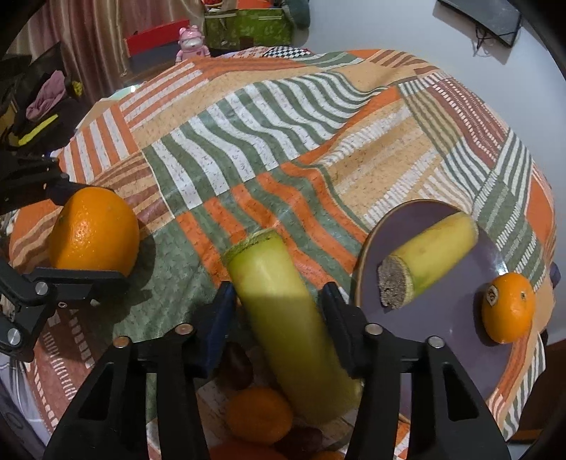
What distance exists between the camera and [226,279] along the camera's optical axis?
0.417ft

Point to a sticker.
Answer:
(493, 294)

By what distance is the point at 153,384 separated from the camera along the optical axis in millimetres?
88

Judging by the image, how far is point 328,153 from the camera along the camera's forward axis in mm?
172

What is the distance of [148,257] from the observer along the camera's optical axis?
12.6cm

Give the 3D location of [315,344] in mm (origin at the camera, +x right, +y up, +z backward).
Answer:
(18, -51, -91)

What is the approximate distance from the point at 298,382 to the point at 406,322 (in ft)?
0.284

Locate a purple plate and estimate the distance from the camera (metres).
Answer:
(439,318), 0.122 metres

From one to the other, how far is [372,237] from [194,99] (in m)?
0.232

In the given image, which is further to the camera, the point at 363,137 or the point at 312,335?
the point at 363,137

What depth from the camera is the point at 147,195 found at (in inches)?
5.77

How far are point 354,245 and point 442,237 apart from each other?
0.220 feet

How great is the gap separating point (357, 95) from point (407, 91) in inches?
3.05

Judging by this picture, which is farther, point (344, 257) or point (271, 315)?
point (344, 257)

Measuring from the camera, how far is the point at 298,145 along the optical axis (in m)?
0.195

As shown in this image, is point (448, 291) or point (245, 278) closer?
point (245, 278)

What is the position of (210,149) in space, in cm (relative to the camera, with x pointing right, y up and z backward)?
(-5.7, 7.4, -17.4)

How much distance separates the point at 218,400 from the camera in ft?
0.297

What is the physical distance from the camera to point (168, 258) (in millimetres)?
130

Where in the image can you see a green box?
[247,30]
